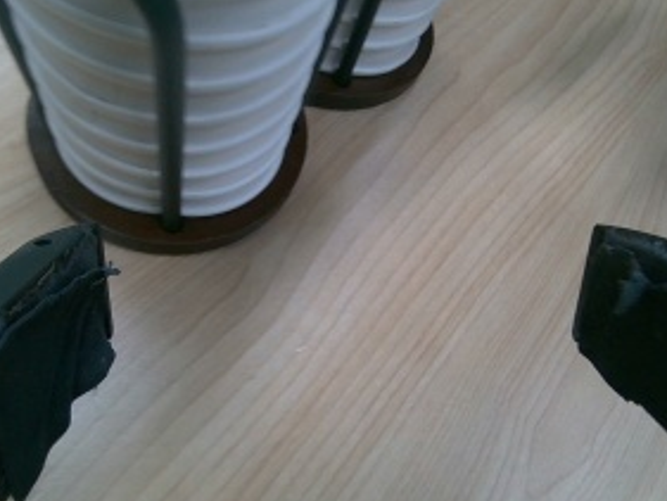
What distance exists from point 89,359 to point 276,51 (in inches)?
3.16

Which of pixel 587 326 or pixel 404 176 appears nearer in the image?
pixel 587 326

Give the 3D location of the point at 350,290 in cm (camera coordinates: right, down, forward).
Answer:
(0.6, 1.5, 20.0)

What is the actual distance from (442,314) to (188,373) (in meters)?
0.100

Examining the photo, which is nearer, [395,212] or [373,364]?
[373,364]

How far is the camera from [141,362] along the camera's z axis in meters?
0.167

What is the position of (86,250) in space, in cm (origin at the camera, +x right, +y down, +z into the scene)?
(-4.1, 0.0, 8.2)

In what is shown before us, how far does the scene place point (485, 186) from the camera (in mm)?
241

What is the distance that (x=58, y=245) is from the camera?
0.256 feet

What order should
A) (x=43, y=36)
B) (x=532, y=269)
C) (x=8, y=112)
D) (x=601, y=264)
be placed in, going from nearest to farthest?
(x=601, y=264), (x=43, y=36), (x=8, y=112), (x=532, y=269)

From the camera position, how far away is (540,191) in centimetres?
24.9

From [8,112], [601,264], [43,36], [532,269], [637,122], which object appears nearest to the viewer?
[601,264]

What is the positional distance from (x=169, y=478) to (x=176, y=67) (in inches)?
4.84

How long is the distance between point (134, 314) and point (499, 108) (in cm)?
20.1

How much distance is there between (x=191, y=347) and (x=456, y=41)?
0.693ft

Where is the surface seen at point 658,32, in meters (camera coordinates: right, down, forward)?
(0.201, -0.136, 0.333)

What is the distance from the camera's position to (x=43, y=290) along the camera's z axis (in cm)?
7.1

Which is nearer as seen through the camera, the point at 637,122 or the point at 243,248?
the point at 243,248

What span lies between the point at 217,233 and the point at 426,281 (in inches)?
3.38

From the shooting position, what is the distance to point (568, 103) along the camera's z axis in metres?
0.281

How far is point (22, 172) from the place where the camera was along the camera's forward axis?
0.593 feet

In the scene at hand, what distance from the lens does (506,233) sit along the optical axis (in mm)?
234

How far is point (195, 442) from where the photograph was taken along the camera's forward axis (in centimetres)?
16.3
